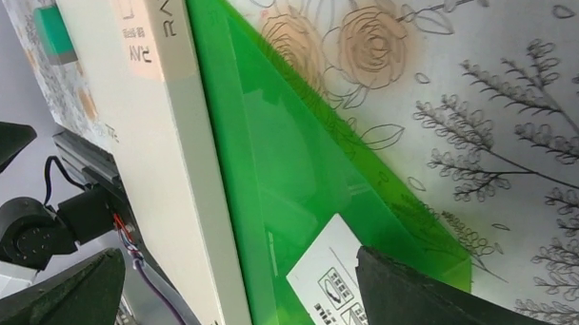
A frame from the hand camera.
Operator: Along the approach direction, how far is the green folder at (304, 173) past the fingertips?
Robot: The green folder at (304, 173): 4.2cm.
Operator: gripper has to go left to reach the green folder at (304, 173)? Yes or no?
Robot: no
